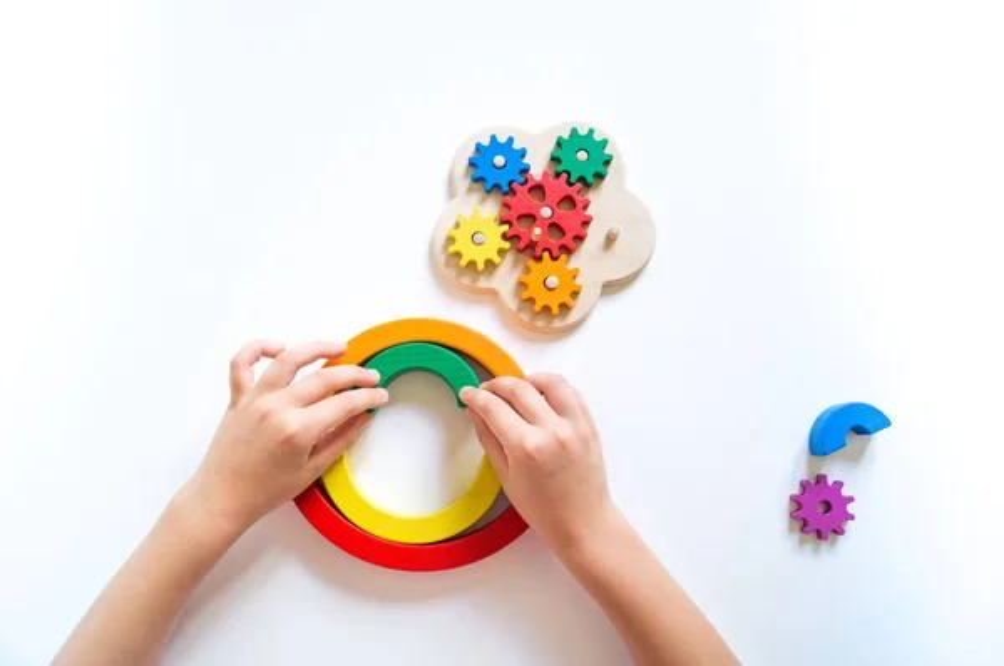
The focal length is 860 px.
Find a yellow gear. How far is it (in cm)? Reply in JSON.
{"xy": [477, 240], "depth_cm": 53.9}
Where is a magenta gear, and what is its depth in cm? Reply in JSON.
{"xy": [822, 507], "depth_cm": 56.4}
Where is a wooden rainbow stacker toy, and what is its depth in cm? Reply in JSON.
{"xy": [434, 527], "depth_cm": 52.8}
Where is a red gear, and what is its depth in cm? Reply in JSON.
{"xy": [546, 215], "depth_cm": 54.0}
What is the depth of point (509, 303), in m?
0.54
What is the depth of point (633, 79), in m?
0.57
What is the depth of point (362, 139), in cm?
56.3
